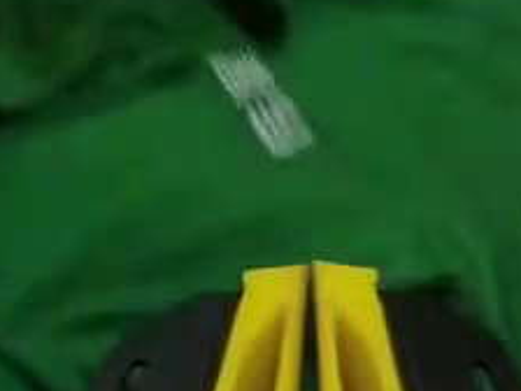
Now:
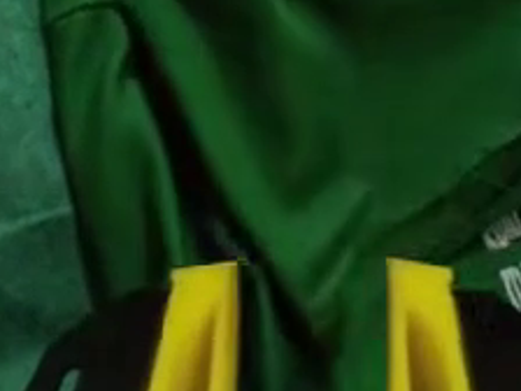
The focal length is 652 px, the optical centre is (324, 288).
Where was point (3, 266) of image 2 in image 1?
out of view
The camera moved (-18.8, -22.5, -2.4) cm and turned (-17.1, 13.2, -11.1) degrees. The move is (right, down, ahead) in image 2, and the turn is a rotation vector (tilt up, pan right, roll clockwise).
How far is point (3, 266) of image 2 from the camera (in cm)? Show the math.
In image 1: out of view, so can't triangulate
Estimated depth ≈ 21.5 cm
